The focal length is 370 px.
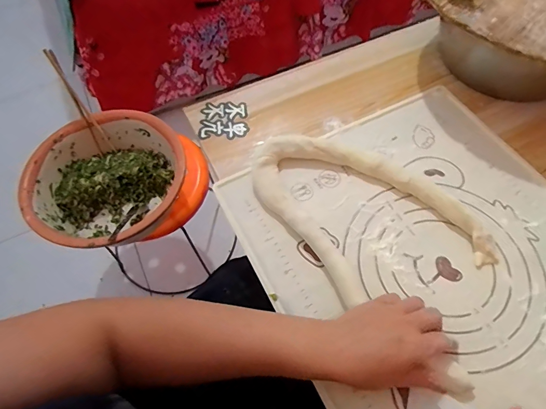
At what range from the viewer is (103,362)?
297 millimetres

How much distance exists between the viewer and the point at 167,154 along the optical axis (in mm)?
791

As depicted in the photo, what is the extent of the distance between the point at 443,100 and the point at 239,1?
73.1 cm

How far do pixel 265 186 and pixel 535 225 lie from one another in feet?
1.135

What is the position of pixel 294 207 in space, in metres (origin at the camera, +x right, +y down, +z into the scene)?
(0.026, 0.004, 0.464)

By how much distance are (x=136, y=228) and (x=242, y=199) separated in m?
0.229

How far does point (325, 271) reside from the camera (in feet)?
1.455

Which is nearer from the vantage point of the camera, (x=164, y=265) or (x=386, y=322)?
(x=386, y=322)

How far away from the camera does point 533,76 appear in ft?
1.753

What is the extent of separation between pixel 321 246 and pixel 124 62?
2.954 ft

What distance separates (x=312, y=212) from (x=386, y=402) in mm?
225

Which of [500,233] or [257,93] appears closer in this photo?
[500,233]

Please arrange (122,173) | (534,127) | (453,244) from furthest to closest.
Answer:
(122,173), (534,127), (453,244)

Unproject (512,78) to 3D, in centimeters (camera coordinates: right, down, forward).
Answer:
(35.4, -18.7, 54.4)

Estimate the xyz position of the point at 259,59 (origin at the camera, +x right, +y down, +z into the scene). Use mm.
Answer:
(-45, -488, 1244)

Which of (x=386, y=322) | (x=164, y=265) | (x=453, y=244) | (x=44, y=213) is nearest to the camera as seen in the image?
(x=386, y=322)

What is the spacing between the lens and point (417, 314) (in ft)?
1.199

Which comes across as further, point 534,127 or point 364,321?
point 534,127

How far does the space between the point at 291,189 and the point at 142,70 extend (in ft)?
2.681

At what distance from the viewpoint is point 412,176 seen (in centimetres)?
47.9

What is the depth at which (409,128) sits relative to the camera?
1.801 ft

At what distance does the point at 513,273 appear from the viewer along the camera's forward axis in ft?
1.429

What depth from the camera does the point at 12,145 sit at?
1.452 metres
